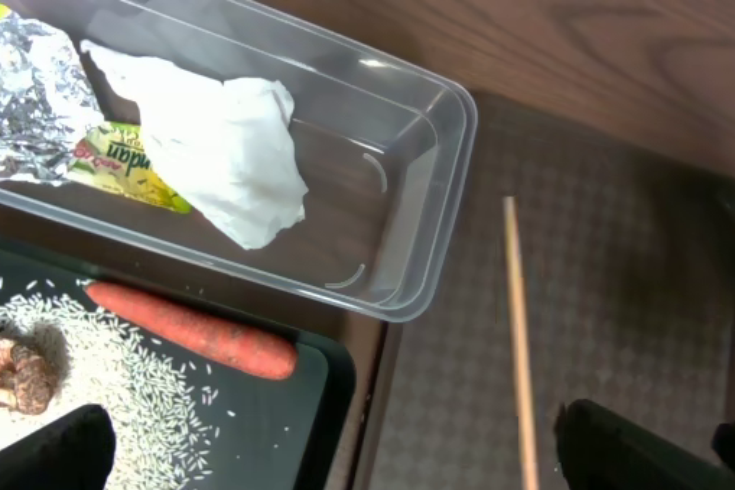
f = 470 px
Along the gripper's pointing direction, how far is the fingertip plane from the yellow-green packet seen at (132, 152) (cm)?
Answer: 22.8 centimeters
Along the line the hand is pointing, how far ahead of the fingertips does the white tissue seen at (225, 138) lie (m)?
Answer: 0.223 meters
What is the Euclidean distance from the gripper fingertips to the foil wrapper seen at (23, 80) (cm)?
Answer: 29.9 centimeters
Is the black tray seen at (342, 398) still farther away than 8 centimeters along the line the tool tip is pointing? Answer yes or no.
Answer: Yes
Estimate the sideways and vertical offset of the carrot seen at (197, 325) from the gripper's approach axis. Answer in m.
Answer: 0.084 meters to the left and 0.088 meters down
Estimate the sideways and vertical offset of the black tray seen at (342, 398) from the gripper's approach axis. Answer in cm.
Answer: 0.4 centimeters to the right and 13.9 centimeters down
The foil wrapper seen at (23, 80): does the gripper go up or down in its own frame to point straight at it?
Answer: Up
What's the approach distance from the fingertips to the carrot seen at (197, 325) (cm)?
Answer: 16.6 centimeters
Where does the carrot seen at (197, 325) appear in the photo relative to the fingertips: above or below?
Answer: Above
